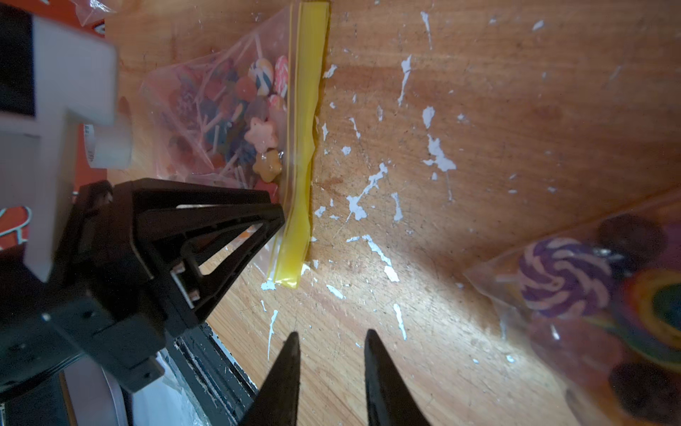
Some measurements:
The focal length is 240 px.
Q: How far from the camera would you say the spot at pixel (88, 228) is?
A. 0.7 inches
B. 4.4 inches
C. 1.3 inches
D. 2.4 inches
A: B. 4.4 inches
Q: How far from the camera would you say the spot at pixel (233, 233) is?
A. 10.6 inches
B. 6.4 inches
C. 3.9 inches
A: B. 6.4 inches
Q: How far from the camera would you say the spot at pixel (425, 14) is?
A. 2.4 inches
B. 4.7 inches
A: B. 4.7 inches
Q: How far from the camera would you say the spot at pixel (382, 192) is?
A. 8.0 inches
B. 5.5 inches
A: B. 5.5 inches
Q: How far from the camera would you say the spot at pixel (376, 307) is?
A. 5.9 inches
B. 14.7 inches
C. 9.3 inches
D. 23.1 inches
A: A. 5.9 inches
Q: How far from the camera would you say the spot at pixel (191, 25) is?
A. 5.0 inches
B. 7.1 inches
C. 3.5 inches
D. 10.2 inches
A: D. 10.2 inches
